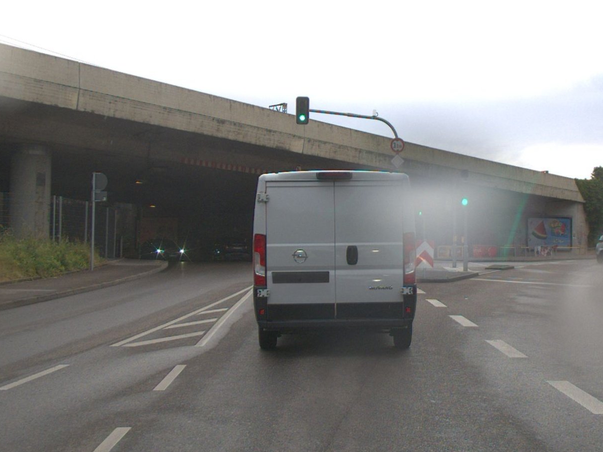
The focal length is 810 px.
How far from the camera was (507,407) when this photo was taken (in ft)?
23.0

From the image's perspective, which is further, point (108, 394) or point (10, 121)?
point (10, 121)

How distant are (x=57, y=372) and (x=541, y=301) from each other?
11.0 m

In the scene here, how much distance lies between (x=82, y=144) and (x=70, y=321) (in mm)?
21445

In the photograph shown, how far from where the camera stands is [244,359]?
969cm

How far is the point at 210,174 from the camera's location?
43.1 m

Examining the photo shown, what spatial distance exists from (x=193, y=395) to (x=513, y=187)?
52430 millimetres

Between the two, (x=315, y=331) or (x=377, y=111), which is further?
(x=377, y=111)

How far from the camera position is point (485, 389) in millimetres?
7626

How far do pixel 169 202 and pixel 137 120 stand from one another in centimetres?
3122

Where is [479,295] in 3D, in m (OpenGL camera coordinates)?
(4.06, -1.51, -18.14)

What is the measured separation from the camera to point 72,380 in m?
8.60

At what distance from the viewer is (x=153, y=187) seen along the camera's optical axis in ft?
184

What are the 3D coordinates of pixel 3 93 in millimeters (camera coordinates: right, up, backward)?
(-10383, 4444, -29282)

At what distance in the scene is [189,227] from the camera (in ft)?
231

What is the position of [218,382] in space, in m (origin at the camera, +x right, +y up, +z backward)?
(-0.84, -1.51, -8.28)

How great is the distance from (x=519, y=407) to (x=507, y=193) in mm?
55512

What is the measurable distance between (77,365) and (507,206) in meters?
55.6

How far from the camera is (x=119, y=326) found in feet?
43.9

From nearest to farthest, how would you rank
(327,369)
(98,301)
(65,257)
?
(327,369)
(98,301)
(65,257)

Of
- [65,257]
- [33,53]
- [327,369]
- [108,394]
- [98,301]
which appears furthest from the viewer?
[33,53]

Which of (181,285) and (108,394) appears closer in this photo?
(108,394)

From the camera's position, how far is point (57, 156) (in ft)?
124
